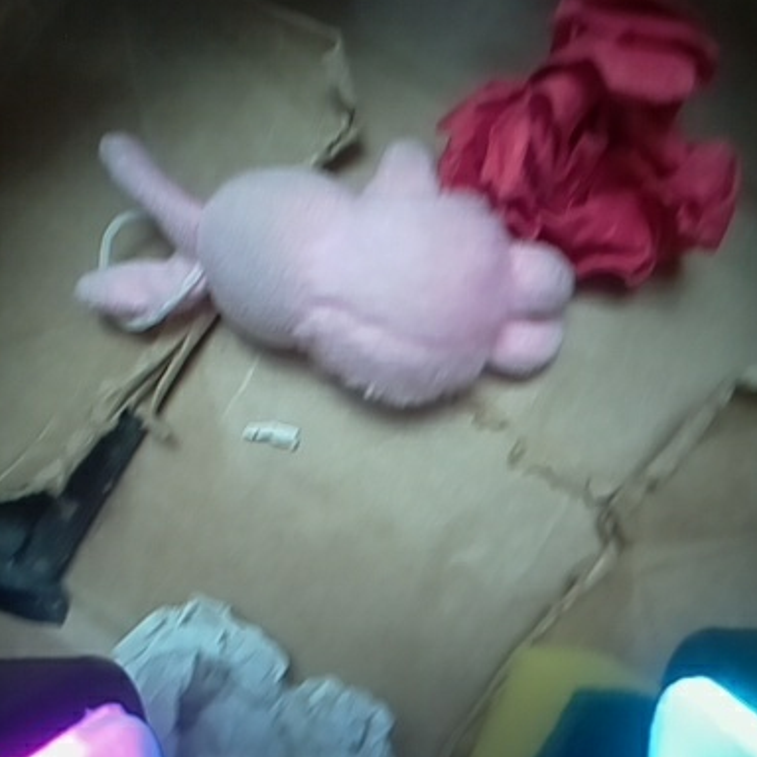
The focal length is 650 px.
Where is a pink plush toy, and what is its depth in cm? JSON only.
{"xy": [401, 282], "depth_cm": 12.1}
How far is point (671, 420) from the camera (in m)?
0.15
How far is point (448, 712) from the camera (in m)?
0.15
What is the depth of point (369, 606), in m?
0.15
